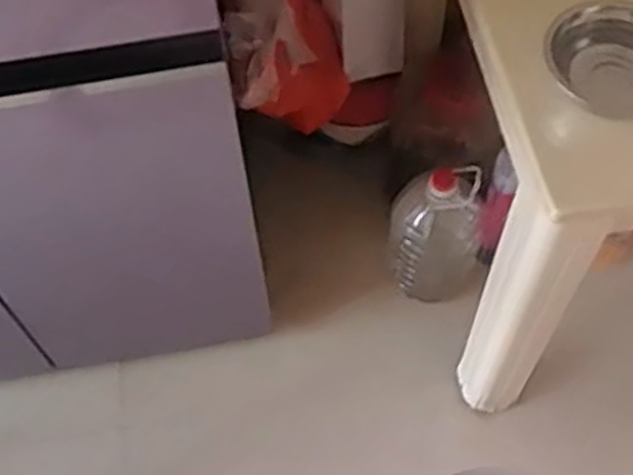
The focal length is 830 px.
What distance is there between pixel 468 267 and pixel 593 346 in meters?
0.50

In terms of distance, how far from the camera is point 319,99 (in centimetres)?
158.8

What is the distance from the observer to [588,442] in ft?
5.10

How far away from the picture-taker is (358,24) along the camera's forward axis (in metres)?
1.56

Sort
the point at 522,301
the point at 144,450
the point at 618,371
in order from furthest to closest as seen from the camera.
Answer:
the point at 618,371 → the point at 144,450 → the point at 522,301

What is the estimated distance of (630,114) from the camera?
97.1 cm

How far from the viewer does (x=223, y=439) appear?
1.64 m

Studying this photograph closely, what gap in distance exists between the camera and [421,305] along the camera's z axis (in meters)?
1.65

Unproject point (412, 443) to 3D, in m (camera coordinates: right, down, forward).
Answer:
(0.182, 0.390, 1.583)

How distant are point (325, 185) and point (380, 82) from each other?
0.36 metres

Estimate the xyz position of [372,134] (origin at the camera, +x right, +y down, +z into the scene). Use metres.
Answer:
(0.113, -0.209, 1.700)

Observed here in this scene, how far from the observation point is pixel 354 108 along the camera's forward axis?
5.432 ft

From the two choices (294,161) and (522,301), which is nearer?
(522,301)

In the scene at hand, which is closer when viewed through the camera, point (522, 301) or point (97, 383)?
point (522, 301)

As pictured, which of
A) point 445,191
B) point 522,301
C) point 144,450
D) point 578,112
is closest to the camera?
point 578,112

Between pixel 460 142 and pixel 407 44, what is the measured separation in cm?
22.0

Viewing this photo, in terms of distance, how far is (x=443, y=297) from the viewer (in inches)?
64.11

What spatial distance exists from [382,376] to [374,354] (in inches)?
1.82

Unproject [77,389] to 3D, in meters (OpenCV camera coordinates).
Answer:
(-0.493, 0.314, 1.713)

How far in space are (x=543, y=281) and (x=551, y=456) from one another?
22.09 inches

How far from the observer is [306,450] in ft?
5.28

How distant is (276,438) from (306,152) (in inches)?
25.32
